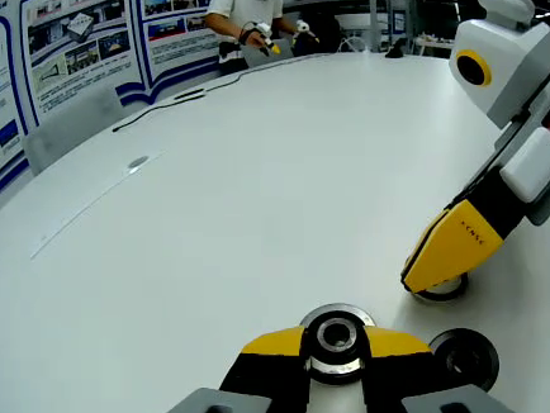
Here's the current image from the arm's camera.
Q1. Is the spot at (175,42) set back farther from the camera than the spot at (145,248)? Yes or no?
A1. yes

Q2. Is the spot at (288,250) set back farther from the camera than the spot at (456,93)? Yes or no?
A2. no

Q3. Is the spot at (105,171) set back farther from the camera than the spot at (200,70)? Yes or no?
A3. no

Q4. Can you tell how far the spot at (133,236) is from the camera? No need to be exact.
A4. approximately 26 cm

Q5. I need the actual distance from the spot at (288,250) to the spot at (175,42), not the on-screen one. No need to be exact.
A5. approximately 246 cm

